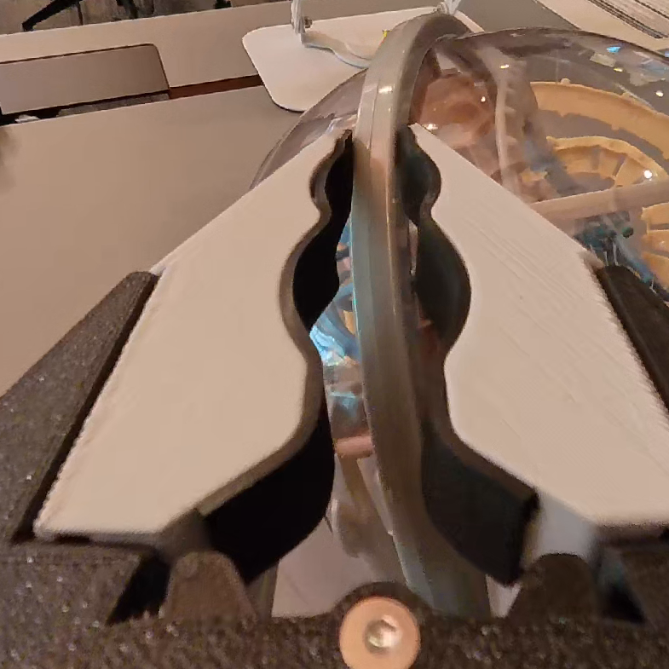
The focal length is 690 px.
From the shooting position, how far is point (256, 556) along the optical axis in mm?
79

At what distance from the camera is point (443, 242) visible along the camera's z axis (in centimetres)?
10.0

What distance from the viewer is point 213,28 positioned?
629 millimetres

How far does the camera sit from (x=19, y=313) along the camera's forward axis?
382 millimetres

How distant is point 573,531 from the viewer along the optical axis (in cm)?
6.7

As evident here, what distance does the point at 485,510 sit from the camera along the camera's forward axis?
75 mm
